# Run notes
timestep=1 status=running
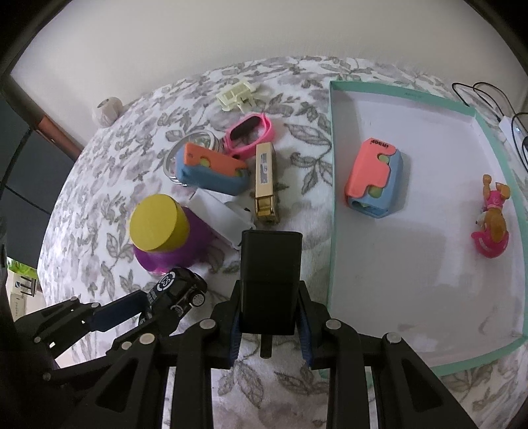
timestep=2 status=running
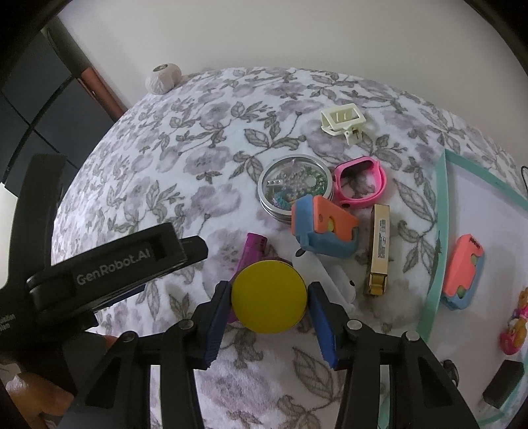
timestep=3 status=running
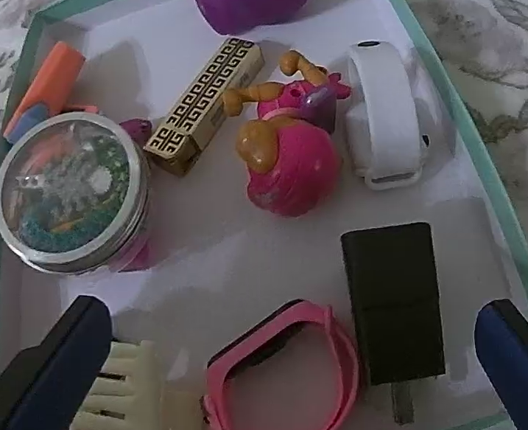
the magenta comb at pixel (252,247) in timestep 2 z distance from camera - 180 mm
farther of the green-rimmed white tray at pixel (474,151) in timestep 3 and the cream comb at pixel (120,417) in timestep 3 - The green-rimmed white tray
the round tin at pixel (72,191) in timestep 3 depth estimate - 171 mm
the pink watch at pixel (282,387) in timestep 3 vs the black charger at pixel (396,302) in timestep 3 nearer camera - The black charger
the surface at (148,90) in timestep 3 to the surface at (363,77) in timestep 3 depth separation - 80 mm
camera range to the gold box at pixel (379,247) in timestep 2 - 146 mm
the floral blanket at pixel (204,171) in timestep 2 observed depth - 249 mm
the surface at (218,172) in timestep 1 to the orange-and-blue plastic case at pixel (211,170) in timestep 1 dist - 7 mm
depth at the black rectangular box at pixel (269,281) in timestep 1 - 90 mm
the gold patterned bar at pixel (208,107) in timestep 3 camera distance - 208 mm
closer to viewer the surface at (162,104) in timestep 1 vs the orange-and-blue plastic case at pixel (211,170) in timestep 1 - The orange-and-blue plastic case at pixel (211,170) in timestep 1
